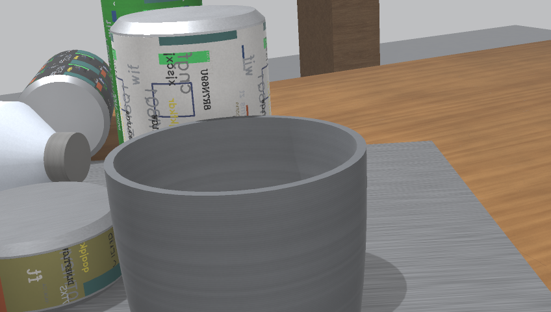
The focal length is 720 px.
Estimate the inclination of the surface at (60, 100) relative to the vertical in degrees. 0 degrees
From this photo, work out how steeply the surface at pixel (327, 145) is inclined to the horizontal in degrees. 90 degrees
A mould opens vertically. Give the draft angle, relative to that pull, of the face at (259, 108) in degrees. 0 degrees
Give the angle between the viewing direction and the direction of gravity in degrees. 72 degrees
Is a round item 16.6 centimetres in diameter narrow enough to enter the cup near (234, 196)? no
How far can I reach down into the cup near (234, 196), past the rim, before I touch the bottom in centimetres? 7.9 centimetres
